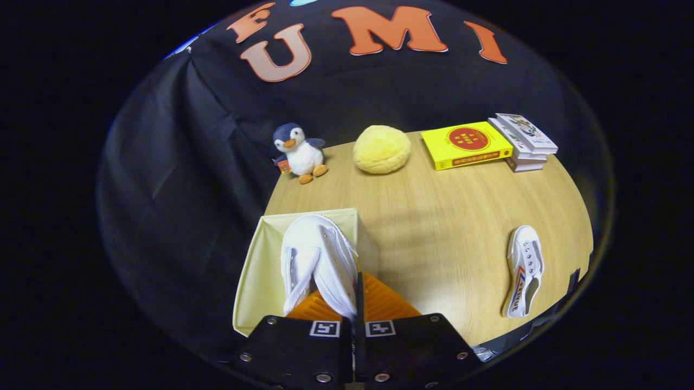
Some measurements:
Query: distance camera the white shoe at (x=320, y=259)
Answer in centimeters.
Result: 12.1 centimeters
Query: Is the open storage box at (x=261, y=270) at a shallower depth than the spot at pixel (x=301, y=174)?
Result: yep
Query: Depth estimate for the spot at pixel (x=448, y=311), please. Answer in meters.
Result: 0.236 meters
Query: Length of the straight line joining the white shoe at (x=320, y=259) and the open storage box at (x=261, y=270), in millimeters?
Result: 211 millimeters
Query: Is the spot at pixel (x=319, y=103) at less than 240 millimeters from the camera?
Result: nope
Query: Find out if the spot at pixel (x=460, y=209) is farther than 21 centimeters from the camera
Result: yep
